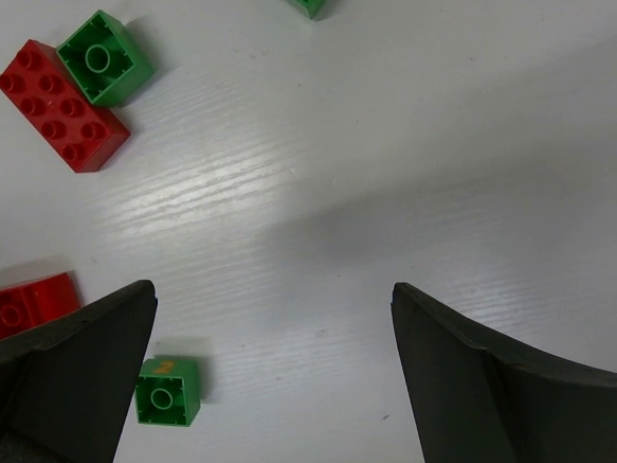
### Which arrow key, right or left, moves a cursor on this image from the green brick at column 103, row 58 toward the dark green lego at column 312, row 5?
right

### Is the dark green lego at column 312, row 5 the wrong answer to 'which is more to the left in this image, the dark green lego at column 312, row 5 or the green brick at column 103, row 58?'
yes

